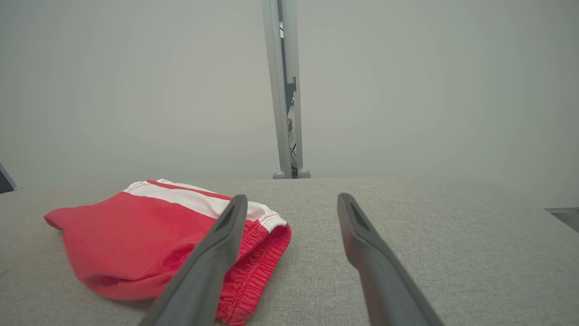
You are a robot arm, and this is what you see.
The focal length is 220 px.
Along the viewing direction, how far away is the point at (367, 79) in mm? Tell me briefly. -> Close to 557 mm.
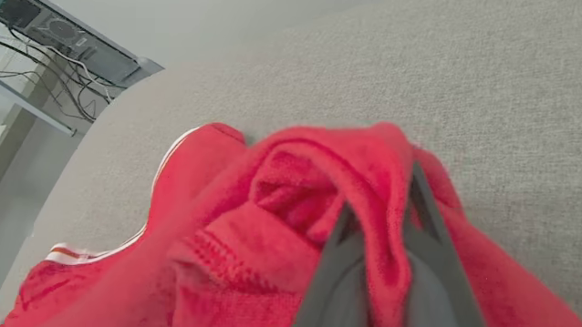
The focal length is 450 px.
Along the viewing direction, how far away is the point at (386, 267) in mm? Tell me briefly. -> Close to 76 mm.
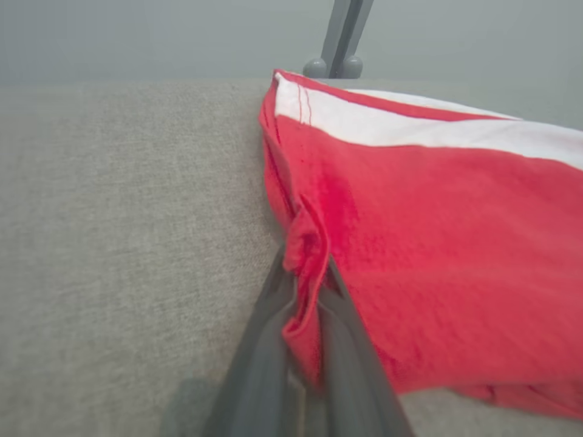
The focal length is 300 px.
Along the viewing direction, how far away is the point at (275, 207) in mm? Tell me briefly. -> Close to 113 mm.
